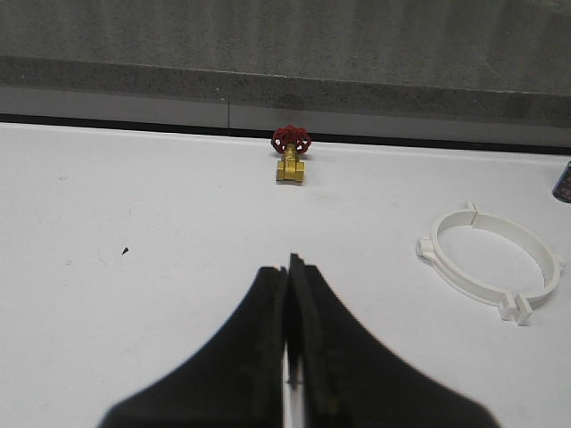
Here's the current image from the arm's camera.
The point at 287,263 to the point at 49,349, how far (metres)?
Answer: 0.219 metres or so.
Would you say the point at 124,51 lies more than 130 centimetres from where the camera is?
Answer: no
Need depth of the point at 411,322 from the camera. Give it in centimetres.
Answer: The point at 411,322 sits about 39.9 centimetres away.
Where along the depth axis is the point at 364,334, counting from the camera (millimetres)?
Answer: About 84 millimetres from the camera.
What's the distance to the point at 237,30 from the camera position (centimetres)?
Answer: About 64.2 centimetres.
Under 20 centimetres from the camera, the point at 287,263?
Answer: no
